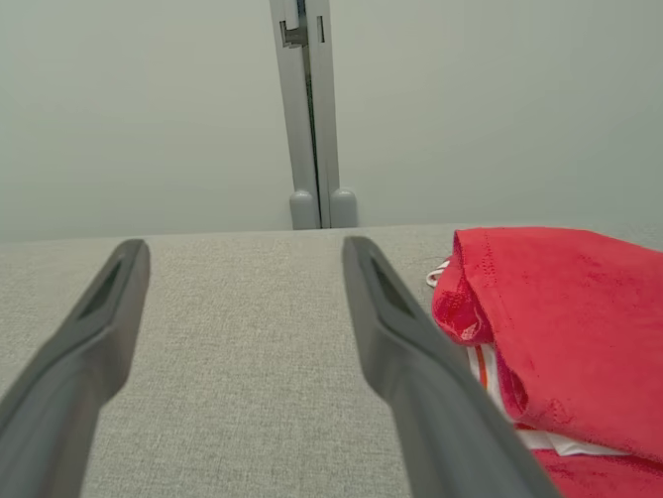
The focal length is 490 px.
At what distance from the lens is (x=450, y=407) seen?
7.8cm

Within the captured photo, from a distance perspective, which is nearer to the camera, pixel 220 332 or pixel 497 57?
pixel 220 332

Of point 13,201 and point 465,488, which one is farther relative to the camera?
point 13,201

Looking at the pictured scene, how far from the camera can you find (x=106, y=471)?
0.811 feet

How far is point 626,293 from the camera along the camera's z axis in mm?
296

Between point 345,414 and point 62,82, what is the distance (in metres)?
0.704

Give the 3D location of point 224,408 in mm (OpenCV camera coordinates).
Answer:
(-61, 91, 280)

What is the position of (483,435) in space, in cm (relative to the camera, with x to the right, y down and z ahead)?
(2.0, 2.5, 7.3)

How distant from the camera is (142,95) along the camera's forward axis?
71.9 cm

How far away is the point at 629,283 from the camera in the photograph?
0.299 meters

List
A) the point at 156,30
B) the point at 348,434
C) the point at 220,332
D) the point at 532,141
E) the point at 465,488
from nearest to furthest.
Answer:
the point at 465,488, the point at 348,434, the point at 220,332, the point at 156,30, the point at 532,141

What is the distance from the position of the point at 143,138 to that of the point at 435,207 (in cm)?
48.2

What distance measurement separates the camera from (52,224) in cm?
85.5

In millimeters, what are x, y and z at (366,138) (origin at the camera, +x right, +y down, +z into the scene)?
(51, -166, 751)

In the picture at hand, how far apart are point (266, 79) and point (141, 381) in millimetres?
530

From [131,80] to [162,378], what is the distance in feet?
1.869

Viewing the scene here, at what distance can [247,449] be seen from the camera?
259 mm

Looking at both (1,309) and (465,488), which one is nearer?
(465,488)

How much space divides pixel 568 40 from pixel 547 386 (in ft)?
1.907

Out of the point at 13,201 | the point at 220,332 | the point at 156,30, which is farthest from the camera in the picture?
the point at 13,201

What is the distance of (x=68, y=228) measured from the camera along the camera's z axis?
85.3 centimetres

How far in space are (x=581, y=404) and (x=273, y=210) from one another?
64.0 centimetres

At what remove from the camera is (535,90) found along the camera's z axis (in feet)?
2.332
